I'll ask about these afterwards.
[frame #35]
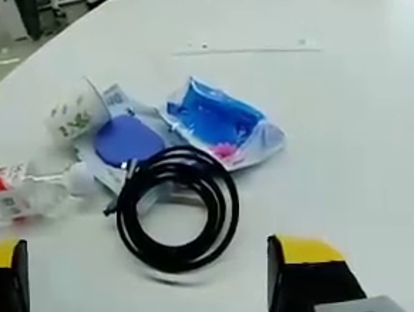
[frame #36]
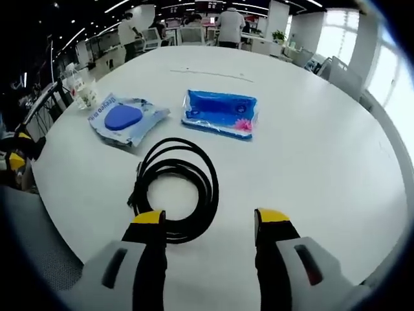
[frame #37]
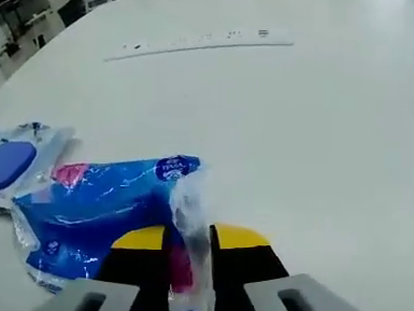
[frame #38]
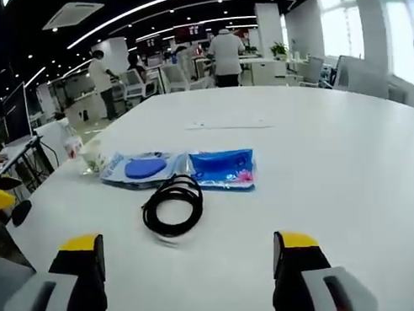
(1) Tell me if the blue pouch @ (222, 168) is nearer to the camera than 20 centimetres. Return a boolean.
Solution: false
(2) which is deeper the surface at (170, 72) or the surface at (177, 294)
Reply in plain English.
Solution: the surface at (170, 72)
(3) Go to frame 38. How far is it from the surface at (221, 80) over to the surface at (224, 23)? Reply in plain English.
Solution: Best guess: 359 centimetres.
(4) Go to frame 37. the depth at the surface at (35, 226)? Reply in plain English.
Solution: That's 12 centimetres.
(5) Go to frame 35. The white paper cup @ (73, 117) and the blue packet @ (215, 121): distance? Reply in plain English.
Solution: roughly 18 centimetres
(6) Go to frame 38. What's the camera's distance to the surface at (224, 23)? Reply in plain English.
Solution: Roughly 457 centimetres.
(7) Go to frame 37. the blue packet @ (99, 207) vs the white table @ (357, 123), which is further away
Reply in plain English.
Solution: The white table is the more distant one.
